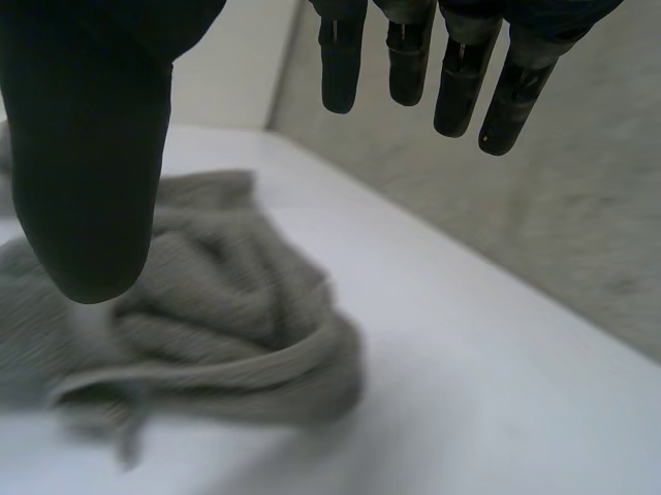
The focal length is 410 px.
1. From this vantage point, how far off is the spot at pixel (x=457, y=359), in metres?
Approximately 0.458 metres
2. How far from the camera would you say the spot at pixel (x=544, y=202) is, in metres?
Approximately 0.617 metres
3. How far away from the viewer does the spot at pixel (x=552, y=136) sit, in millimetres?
Approximately 598 millimetres
